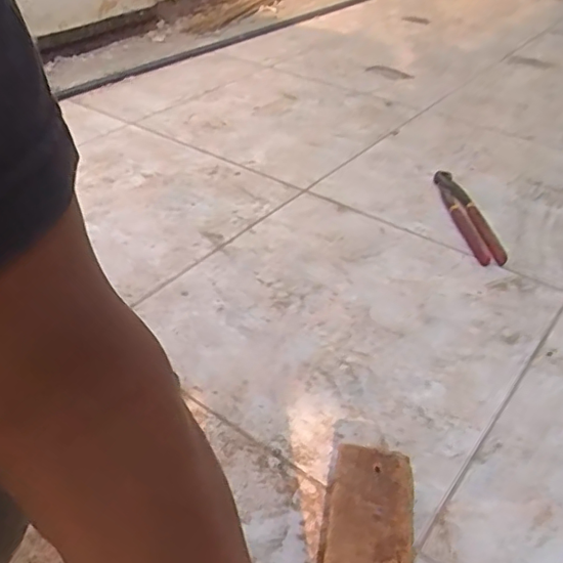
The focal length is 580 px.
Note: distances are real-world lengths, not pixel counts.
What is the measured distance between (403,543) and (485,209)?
63.1cm

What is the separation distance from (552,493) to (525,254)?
0.395m

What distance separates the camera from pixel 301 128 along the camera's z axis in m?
1.105

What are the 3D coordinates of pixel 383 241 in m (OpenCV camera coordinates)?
(0.139, -0.055, 0.795)

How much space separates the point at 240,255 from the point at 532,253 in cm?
40.2

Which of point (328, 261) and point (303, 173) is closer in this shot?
point (328, 261)

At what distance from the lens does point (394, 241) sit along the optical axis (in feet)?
2.616

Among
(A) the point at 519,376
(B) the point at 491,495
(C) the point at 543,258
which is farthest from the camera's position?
(C) the point at 543,258

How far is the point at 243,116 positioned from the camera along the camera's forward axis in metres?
1.179

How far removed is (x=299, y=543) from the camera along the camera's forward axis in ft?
1.529

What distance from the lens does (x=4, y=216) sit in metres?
0.165

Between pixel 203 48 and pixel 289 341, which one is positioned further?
pixel 203 48

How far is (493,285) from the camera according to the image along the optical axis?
2.390 ft

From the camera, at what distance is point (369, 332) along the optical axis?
652 millimetres

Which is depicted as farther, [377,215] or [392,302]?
[377,215]

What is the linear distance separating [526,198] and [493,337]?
0.345 m

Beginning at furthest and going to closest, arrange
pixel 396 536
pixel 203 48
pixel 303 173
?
1. pixel 203 48
2. pixel 303 173
3. pixel 396 536

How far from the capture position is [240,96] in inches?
48.46

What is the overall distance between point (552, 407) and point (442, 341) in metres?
0.127

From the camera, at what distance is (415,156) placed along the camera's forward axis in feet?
3.383

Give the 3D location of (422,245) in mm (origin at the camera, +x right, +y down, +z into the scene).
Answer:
(192, -50, 795)

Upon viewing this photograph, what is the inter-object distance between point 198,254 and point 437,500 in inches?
16.93

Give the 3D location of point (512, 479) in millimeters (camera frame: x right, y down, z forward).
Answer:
(202, 174, 510)
